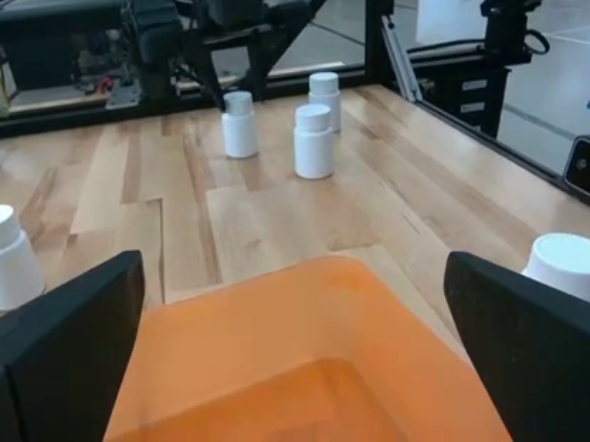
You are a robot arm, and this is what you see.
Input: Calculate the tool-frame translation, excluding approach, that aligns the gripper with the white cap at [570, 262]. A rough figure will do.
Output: In the gripper frame, pointing the fingers straight at the white cap at [570, 262] calls for a shift of 150mm right and 57mm down.
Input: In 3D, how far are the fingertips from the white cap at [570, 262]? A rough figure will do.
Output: The white cap at [570, 262] sits 194mm from the gripper's fingertips.
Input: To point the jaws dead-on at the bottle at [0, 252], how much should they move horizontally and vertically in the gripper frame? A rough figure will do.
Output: The sideways and vertical offset from the gripper's axis to the bottle at [0, 252] is 188mm left and 93mm down.
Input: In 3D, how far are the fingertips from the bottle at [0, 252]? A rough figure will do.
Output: The bottle at [0, 252] sits 281mm from the gripper's fingertips.
